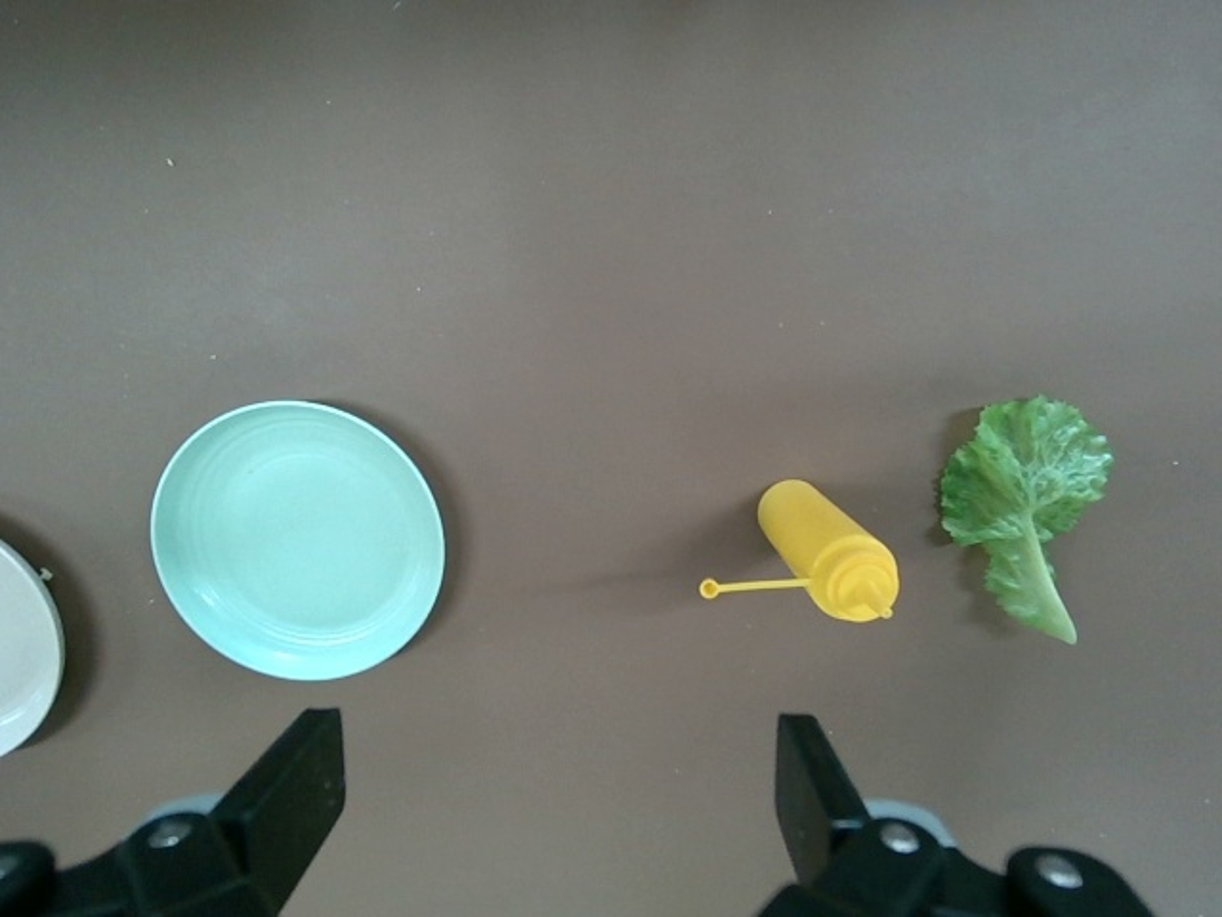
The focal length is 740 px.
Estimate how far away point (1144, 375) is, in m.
0.512
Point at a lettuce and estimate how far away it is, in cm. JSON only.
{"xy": [1020, 486], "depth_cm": 50.4}
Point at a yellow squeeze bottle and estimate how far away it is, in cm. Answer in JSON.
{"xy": [842, 564], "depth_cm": 38.4}
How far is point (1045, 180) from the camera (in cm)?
48.4
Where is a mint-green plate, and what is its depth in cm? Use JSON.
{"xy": [298, 543], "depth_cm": 52.1}
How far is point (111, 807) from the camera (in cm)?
56.8
